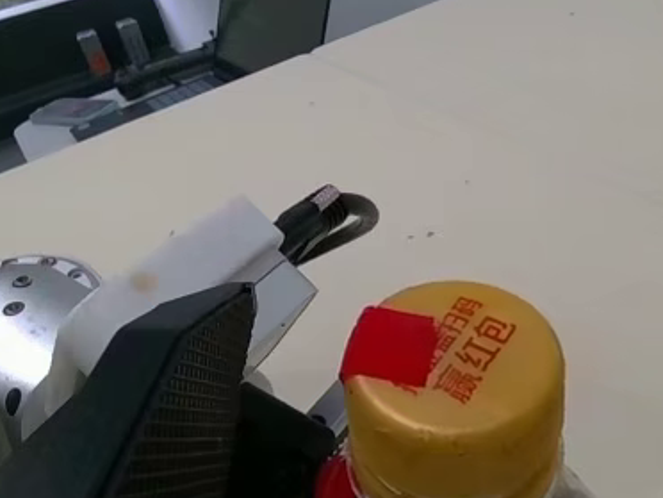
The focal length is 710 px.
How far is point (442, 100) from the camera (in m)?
0.54
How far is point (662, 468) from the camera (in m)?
0.26
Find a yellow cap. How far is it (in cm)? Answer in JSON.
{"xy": [457, 456], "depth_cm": 8.2}
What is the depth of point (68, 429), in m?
0.06
